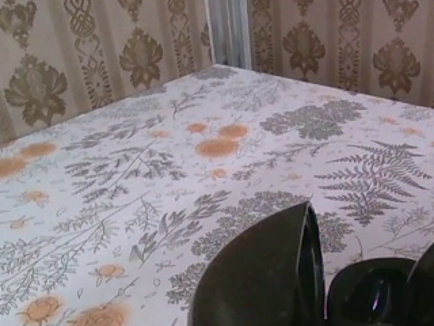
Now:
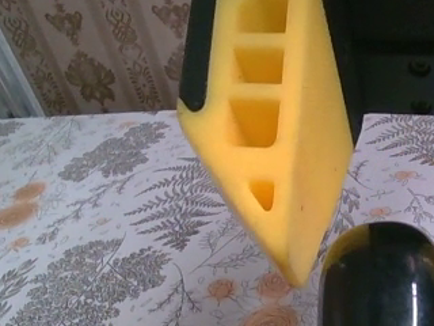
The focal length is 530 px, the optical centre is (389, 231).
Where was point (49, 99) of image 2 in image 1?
[260, 58]
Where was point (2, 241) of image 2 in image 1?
[203, 167]
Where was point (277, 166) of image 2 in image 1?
moved
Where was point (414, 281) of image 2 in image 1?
moved
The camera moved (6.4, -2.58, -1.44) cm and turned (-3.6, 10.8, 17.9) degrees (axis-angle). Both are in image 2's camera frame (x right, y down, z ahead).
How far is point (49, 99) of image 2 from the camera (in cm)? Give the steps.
In image 1: (260, 58)
Lens distortion: too large to triangulate
Depth ≈ 72.1 cm
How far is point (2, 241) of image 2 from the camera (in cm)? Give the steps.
In image 1: (203, 167)
Lens distortion: too large to triangulate
Depth ≈ 44.6 cm
